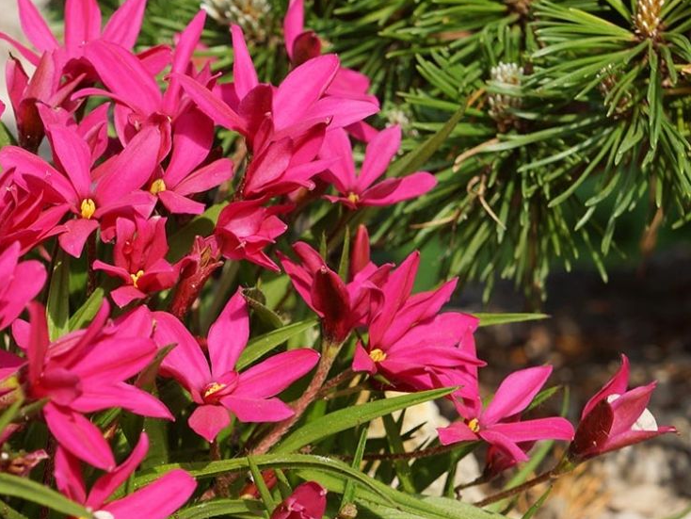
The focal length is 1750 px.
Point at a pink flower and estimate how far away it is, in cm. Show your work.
Pixel: (222, 370)
Opposite edges: (157, 336), (292, 411)
Span in pixels = √((292 − 157)² + (411 − 336)²) = 154 px
Real span ≈ 3.1 cm
Depth = focal length × real span ÷ span in pixels = 1750 × 3.1 ÷ 154 = 35.2 cm
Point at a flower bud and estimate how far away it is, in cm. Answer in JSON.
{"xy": [298, 513], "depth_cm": 34.3}
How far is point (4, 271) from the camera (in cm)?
32.6
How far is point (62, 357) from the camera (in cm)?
31.9
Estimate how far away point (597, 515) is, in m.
0.53
